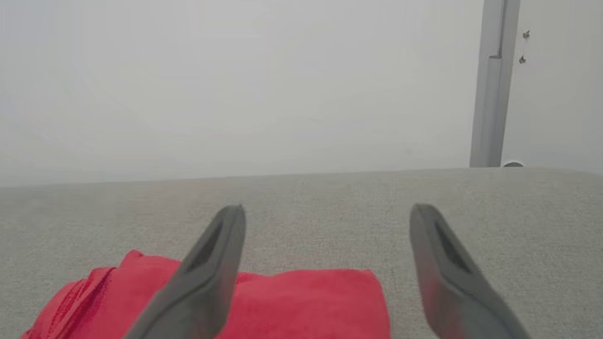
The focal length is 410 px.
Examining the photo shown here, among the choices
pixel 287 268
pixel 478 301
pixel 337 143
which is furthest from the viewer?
pixel 337 143

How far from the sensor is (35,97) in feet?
2.30

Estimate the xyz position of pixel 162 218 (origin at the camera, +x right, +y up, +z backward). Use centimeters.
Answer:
(-14.6, -5.1, -43.2)

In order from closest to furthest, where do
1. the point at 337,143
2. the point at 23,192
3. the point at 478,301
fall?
the point at 478,301, the point at 23,192, the point at 337,143

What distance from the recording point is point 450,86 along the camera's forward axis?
639 millimetres

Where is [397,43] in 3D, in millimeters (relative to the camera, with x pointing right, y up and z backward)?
(150, 197, -613)

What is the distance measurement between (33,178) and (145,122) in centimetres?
26.9

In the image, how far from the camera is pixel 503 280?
12.05 inches

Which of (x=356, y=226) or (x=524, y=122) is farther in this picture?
(x=524, y=122)

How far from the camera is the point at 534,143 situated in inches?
29.39

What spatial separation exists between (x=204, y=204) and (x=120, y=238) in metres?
0.09

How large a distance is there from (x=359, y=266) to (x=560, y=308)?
0.480 ft

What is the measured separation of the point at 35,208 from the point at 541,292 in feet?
1.75

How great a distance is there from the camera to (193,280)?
83mm

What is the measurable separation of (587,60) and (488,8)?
0.762ft

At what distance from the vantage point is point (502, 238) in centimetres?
35.1

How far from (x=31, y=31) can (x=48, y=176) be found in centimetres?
27.6

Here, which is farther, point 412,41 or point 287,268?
point 412,41

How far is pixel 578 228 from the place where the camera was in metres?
0.36

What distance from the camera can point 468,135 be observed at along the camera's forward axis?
67.5 cm

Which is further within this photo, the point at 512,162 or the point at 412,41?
the point at 512,162

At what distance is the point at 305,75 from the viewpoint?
2.127 ft

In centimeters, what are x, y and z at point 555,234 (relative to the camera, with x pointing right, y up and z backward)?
(22.8, -5.9, -35.3)
